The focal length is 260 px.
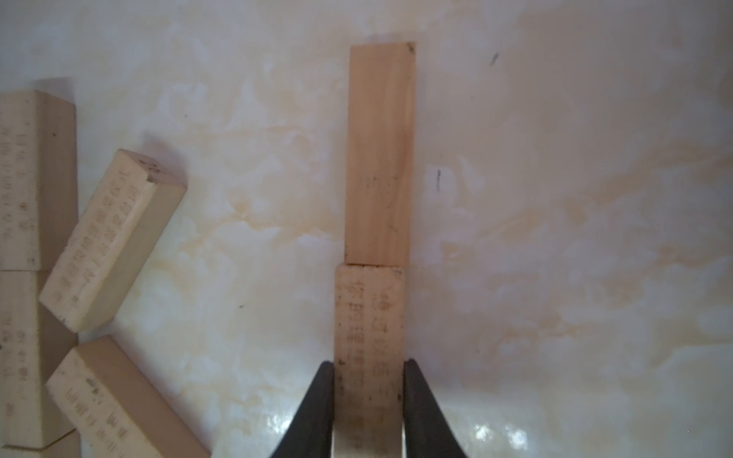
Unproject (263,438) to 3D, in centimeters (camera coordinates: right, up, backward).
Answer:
(-4.5, -8.8, -11.6)

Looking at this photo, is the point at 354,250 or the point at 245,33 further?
the point at 245,33

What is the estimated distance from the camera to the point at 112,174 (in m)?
0.109

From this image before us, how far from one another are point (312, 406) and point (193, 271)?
0.085 metres

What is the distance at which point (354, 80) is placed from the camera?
0.094m

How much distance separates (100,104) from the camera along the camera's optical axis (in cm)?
12.5

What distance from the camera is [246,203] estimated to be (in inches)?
4.55

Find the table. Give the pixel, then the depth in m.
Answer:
(489, 160), 0.101 m

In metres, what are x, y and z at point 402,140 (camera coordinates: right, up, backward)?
(0.014, 0.030, -0.093)

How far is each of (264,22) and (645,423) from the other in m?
0.214

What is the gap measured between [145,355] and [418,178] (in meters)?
0.150

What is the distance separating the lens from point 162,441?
111 millimetres

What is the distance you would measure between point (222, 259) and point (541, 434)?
0.487 ft

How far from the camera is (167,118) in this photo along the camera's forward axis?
121 mm

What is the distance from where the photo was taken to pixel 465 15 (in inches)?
4.01

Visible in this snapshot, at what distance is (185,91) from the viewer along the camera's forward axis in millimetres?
119

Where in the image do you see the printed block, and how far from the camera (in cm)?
[368, 317], 8.8 cm
